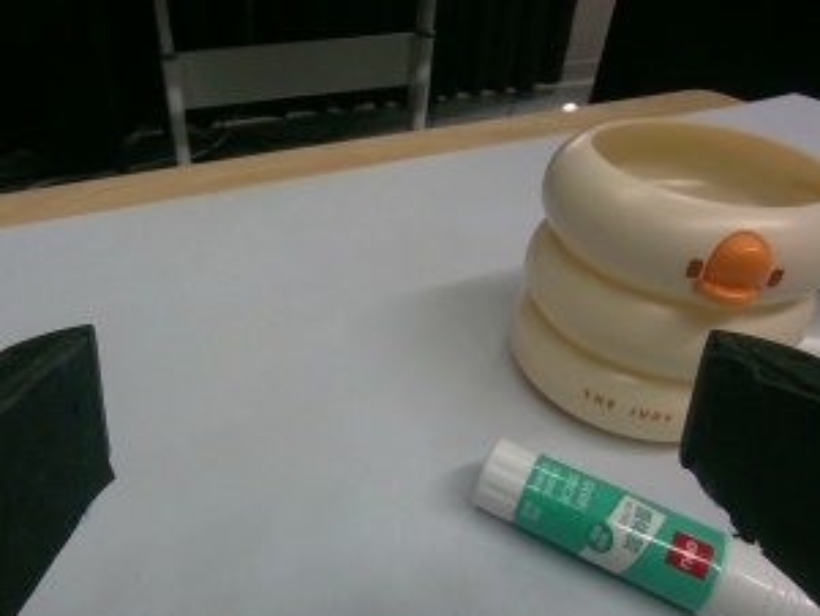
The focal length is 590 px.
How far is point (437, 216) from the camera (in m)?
0.376
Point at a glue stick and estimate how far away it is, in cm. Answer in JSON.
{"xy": [647, 538], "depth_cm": 17.4}
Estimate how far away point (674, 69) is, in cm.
112.8
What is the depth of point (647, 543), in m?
0.174
